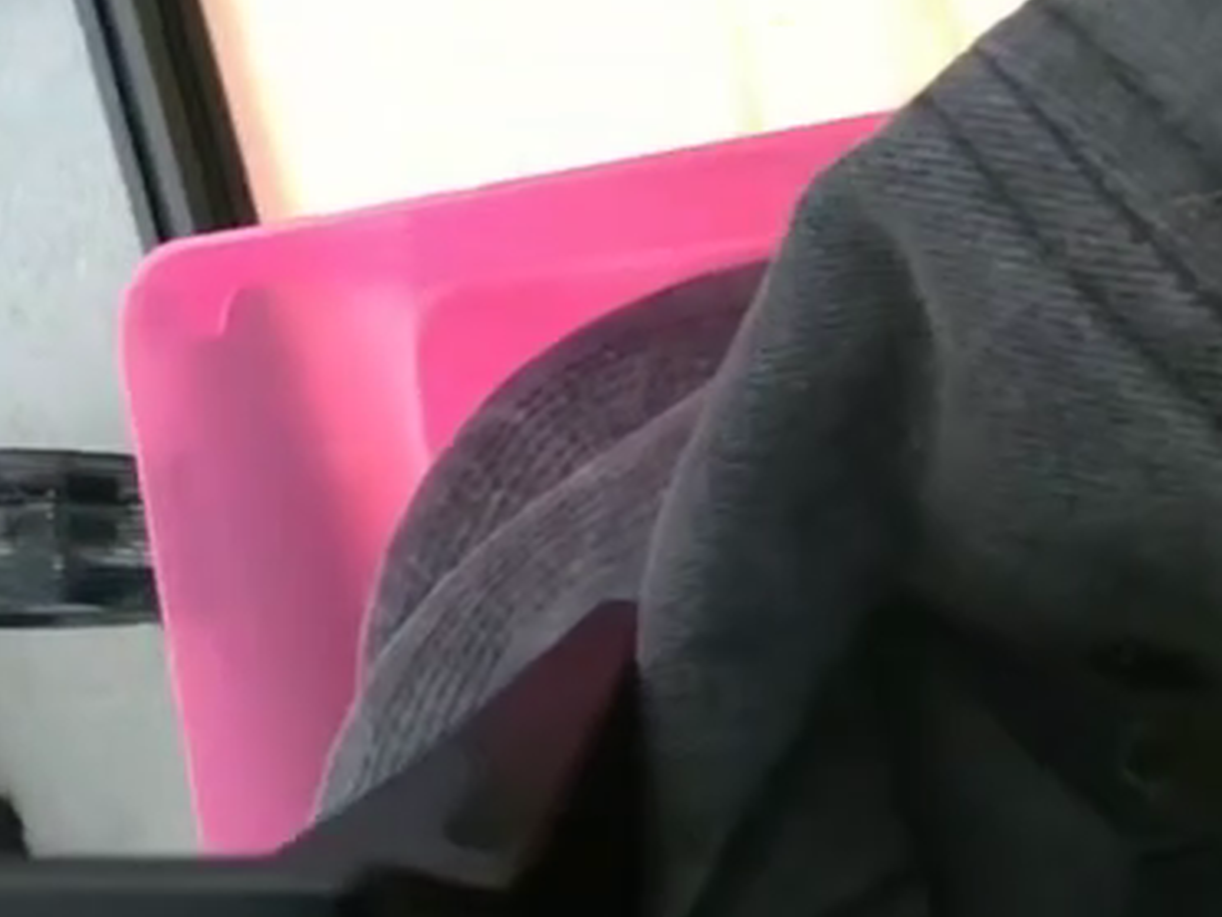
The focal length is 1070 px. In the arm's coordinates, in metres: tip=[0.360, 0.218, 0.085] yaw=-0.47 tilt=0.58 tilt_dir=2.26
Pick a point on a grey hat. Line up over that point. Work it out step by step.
Grey hat: pixel (1194, 363)
Going straight down, the gripper lands at: (771, 656)
Gap right in the picture ≈ 0.040 m
Gap up in the picture ≈ 0.030 m
Picture right, in the arm's axes = (cos(yaw), sin(yaw)) = (cos(-0.47), sin(-0.47)) = (0.892, -0.453)
Picture up, in the arm's axes = (-sin(yaw), cos(yaw)) = (0.453, 0.892)
Move = gap right * picture right + gap up * picture up = 0.040 * (0.892, -0.453) + 0.030 * (0.453, 0.892) = (0.049, 0.009) m
Goal = tip + move = (0.360, 0.218) + (0.049, 0.009) = (0.409, 0.227) m
Length of the move = sqrt(0.049^2 + 0.009^2) = 0.050 m
Lined up before the move (within 0.02 m)? 0.050 >= 0.02, so no
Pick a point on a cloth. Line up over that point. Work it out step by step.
Cloth: pixel (727, 688)
Going straight down, the gripper lands at: (771, 656)
Gap right in the picture ≈ 0.008 m (as if seen from straight overhead; perspective puts the point's pixel left of the landing spot)
Gap up in the picture ≈ 0.004 m
Picture right, in the arm's axes = (cos(yaw), sin(yaw)) = (cos(-0.47), sin(-0.47)) = (0.892, -0.453)
Picture up, in the arm's axes = (-sin(yaw), cos(yaw)) = (0.453, 0.892)
Move = gap right * picture right + gap up * picture up = 0.008 * (0.892, -0.453) + 0.004 * (0.453, 0.892) = (0.009, 0.000) m
Goal = tip + move = (0.360, 0.218) + (0.009, 0.000) = (0.369, 0.218) m
Length of the move = sqrt(0.009^2 + 0.000^2) = 0.009 m
Lined up before the move (within 0.02 m)? 0.009 < 0.02, so yes
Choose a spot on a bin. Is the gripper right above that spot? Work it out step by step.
Bin: pixel (271, 527)
Going straight down, the gripper lands at: (771, 656)
Gap right in the picture ≈ -0.131 m
Gap up in the picture ≈ -0.005 m (as if seen from straight overhead; perspective puts the point's pixel above the landing spot)
Picture right, in the arm's axes = (cos(yaw), sin(yaw)) = (cos(-0.47), sin(-0.47)) = (0.892, -0.453)
Picture up, in the arm's axes = (-sin(yaw), cos(yaw)) = (0.453, 0.892)
Move = gap right * picture right + gap up * picture up = -0.131 * (0.892, -0.453) + (-0.005) * (0.453, 0.892) = (-0.119, 0.055) m
Goal = tip + move = (0.360, 0.218) + (-0.119, 0.055) = (0.241, 0.273) m
Length of the move = sqrt((-0.119)^2 + 0.055^2) = 0.131 m
Lined up (within 0.02 m)? 0.131 >= 0.02, so no
